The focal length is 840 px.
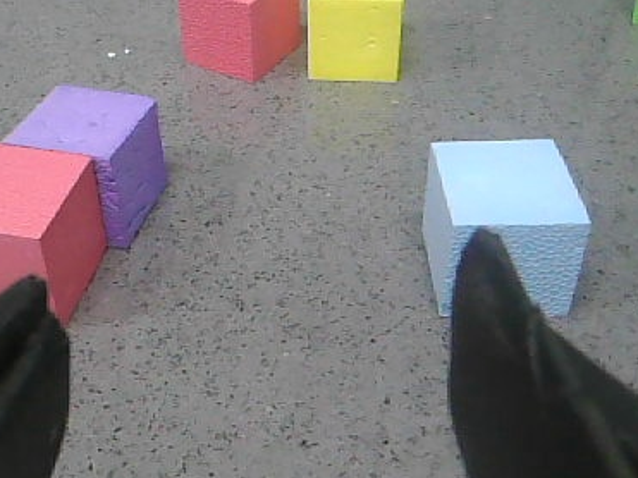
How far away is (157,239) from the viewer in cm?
44.8

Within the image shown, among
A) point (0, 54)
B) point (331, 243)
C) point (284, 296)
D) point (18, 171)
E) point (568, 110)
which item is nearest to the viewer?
point (18, 171)

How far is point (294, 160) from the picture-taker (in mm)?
498

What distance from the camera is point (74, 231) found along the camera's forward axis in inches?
15.52

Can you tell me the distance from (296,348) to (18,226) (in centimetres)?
13.6

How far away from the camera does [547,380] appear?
9.1cm

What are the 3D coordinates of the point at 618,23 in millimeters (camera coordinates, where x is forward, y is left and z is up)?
(621, -219, 159)

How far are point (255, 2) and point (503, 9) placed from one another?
0.214 meters

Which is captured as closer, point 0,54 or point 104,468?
point 104,468

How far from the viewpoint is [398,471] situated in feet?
1.145

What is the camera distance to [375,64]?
55.4cm

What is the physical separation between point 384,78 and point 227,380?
262 millimetres

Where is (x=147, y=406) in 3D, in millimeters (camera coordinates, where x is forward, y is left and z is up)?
(370, 74, -72)

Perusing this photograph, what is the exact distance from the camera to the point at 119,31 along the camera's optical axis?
0.620 m

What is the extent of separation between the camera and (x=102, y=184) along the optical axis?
413 millimetres

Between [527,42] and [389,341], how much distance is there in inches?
11.82

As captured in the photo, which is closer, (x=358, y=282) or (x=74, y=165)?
(x=74, y=165)

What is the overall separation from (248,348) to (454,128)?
0.211 m

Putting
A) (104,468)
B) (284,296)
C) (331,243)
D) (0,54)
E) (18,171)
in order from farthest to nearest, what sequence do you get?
1. (0,54)
2. (331,243)
3. (284,296)
4. (18,171)
5. (104,468)

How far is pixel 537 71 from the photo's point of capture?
1.875 feet

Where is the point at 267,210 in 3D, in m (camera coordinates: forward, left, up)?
(0.465, 0.029, 0.016)

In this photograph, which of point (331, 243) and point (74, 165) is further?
point (331, 243)
